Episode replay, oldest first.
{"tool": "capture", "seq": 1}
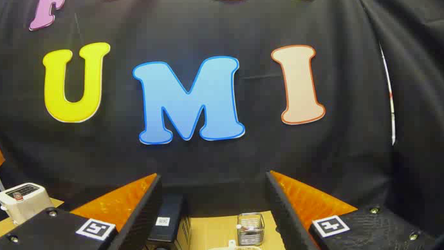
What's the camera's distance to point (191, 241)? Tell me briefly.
I'd estimate 56.5 cm.
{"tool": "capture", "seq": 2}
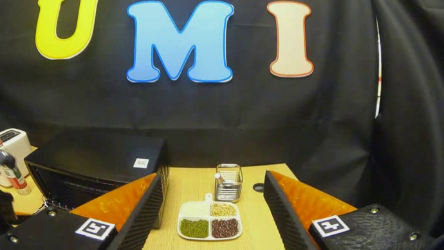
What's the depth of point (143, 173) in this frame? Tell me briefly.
Roughly 39.7 cm from the viewpoint.
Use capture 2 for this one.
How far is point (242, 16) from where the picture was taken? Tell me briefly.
Approximately 56.6 cm.
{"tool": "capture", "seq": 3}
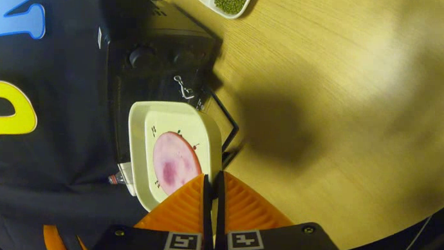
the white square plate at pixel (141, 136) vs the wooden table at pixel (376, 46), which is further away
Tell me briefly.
The white square plate, by depth.
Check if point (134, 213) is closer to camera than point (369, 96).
no
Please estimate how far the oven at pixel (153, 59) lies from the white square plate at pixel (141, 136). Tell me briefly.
roughly 12.1 cm
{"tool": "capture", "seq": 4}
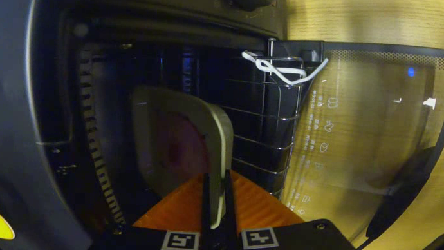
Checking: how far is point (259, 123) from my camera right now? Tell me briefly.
That's 15.2 cm.
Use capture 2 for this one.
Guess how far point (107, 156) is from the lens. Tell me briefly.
Looks like 44.2 cm.
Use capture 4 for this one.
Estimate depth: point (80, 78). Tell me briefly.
About 5.6 cm from the camera.
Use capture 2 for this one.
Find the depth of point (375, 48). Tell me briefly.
That's 63.0 cm.
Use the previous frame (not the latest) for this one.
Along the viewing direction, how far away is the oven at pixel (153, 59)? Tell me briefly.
Roughly 26.2 cm from the viewpoint.
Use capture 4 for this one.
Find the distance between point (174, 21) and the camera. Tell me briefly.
The depth is 7.6 cm.
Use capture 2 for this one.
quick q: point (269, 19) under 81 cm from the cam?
yes
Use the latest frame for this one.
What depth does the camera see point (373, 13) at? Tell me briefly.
The camera is 11.3 cm from point (373, 13).
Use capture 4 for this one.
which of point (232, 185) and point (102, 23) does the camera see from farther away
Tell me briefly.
Point (232, 185), I'd say.
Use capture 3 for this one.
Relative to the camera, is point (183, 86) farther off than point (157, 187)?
yes
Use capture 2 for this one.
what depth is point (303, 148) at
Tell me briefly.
Point (303, 148) sits about 76.1 cm away.
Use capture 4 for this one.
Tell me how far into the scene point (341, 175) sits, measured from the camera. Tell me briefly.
The depth is 16.0 cm.
